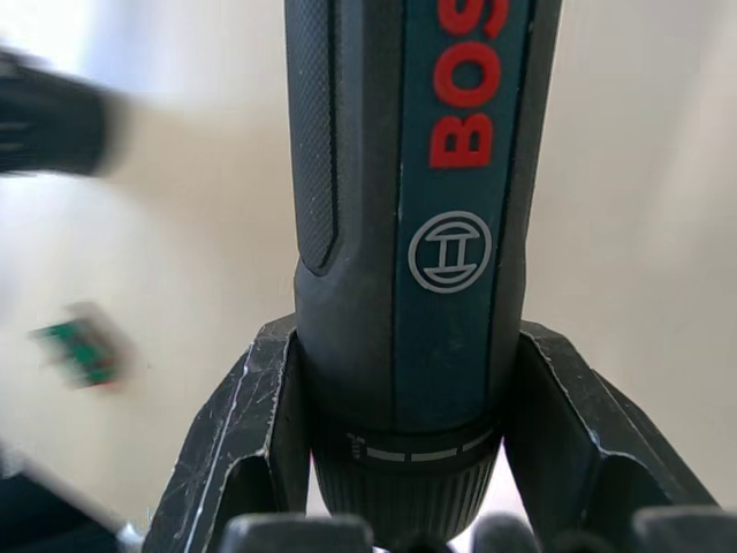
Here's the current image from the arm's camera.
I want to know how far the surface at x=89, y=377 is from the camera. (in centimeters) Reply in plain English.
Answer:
The surface at x=89, y=377 appears at a camera distance of 23.2cm.
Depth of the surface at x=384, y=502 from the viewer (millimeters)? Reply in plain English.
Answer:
The distance from the camera to the surface at x=384, y=502 is 74mm.
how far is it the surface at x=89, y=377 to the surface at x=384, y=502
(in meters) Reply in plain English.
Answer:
The surface at x=384, y=502 lies at a distance from the surface at x=89, y=377 of about 0.218m.
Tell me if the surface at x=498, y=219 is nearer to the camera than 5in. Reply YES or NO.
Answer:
YES.
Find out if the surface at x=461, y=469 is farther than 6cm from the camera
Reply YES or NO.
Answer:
YES.
